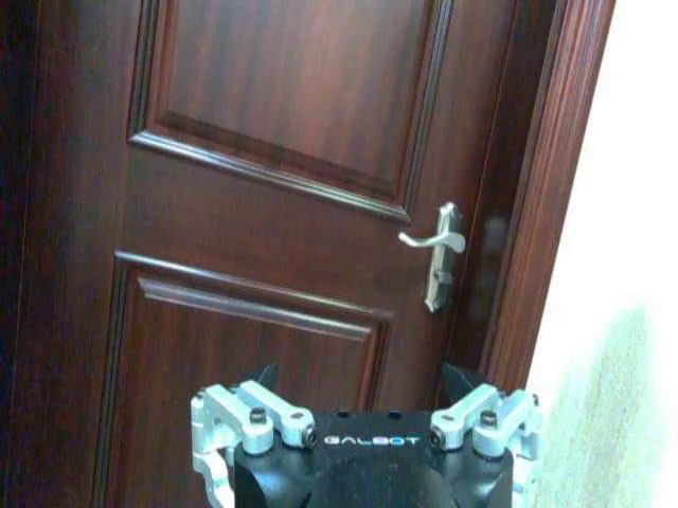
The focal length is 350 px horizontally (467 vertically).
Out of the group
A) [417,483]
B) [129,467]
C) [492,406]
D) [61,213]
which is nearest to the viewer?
[417,483]

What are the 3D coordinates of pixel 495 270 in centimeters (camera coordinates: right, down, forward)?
(24.1, 1.7, 55.2)

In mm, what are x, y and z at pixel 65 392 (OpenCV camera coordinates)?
(-428, 156, 526)

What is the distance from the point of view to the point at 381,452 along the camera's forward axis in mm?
132

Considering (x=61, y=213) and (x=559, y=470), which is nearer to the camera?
(x=61, y=213)

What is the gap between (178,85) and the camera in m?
0.503

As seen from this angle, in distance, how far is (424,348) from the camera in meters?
0.632

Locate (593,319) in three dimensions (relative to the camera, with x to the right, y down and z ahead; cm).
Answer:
(42.1, 7.9, 58.1)

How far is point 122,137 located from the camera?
0.495 meters

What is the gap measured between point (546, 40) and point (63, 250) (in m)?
0.750

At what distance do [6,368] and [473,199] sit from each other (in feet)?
2.432

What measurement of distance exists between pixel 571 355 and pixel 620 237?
0.167 metres

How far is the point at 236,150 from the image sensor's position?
529 mm

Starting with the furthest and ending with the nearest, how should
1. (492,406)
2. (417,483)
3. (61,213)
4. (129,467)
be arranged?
(129,467) → (61,213) → (492,406) → (417,483)

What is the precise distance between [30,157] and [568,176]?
2.491 feet

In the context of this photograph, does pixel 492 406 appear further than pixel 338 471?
Yes

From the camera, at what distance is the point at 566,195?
51.3cm

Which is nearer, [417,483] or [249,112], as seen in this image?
[417,483]

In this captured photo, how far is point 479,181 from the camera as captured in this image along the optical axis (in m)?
0.606

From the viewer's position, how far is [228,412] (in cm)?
14.7

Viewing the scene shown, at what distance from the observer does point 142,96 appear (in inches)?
19.44

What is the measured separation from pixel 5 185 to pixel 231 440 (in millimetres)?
493

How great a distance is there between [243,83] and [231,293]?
0.244 meters
